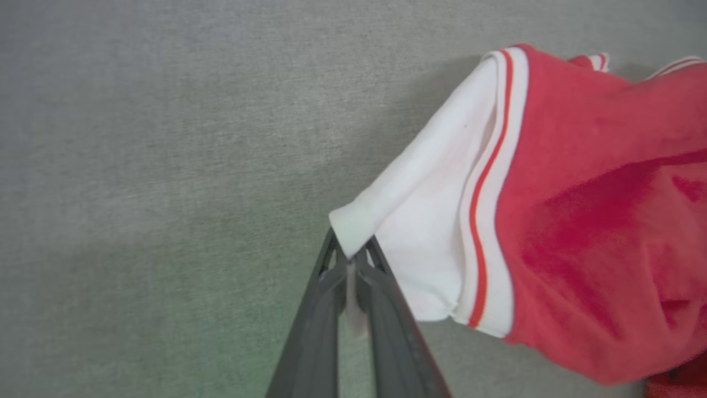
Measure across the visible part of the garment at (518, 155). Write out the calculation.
Real size ≈ 15.2 cm
Opposite edges: (518, 45), (518, 342)
Apparent size = 342 − 45 = 297 px
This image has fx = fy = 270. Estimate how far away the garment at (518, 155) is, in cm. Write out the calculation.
Distance = focal length × real size / apparent size = 270 × 15.2 / 297 = 13.8 cm
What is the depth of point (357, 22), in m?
0.164
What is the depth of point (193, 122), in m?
0.139
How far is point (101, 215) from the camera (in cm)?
12.5
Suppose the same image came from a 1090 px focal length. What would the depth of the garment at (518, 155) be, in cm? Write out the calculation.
Distance = focal length × real size / apparent size = 1090 × 15.2 / 297 = 55.8 cm
